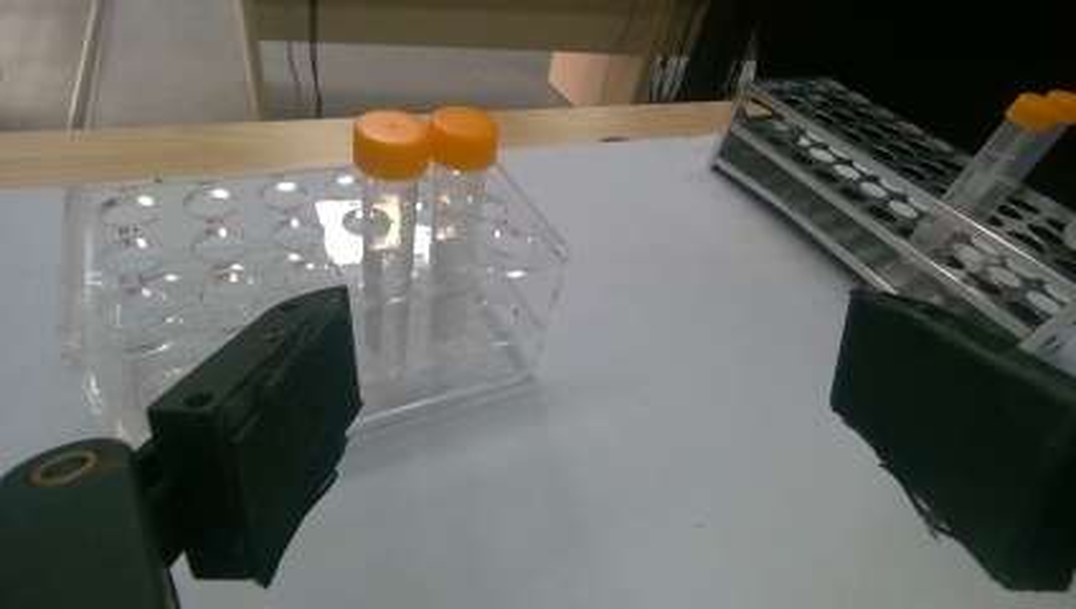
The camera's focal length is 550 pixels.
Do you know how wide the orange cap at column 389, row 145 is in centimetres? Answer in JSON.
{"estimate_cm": 1.9}
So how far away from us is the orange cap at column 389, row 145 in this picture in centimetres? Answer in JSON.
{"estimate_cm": 14.6}
